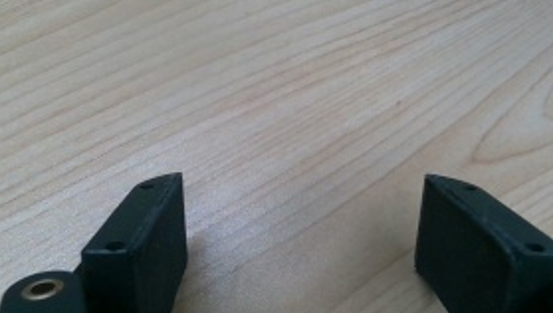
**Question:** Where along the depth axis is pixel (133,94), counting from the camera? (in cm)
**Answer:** 15.4

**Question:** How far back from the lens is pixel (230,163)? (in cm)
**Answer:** 14.1

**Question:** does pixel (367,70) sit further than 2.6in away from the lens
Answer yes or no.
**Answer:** Yes.

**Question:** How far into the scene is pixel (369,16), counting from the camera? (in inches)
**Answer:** 7.0

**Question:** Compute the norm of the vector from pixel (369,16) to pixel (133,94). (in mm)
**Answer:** 98

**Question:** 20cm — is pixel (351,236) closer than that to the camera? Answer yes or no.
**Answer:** Yes.

